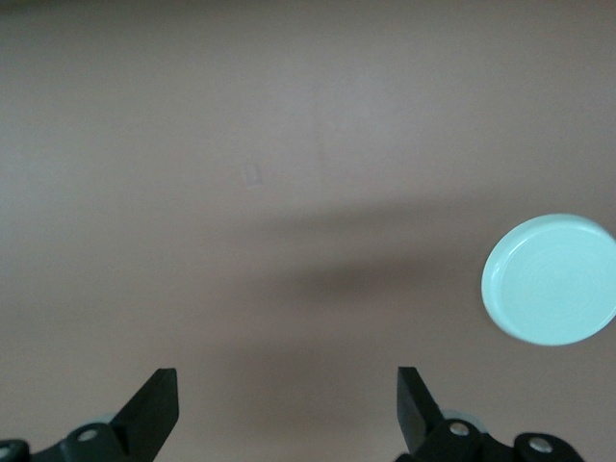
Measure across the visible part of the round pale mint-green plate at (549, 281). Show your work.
Actual size ≈ 17.7 cm
Edges: (548, 215), (548, 345)
Apparent size = 345 − 215 = 130 px
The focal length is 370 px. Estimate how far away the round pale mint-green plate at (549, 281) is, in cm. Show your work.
Depth = focal length × actual size / apparent size = 370 × 17.7 / 130 = 50.4 cm
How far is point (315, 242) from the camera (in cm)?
51.2
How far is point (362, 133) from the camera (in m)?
0.476
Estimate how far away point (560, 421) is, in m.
0.541
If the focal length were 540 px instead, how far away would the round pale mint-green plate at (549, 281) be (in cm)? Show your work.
Depth = focal length × actual size / apparent size = 540 × 17.7 / 130 = 73.5 cm
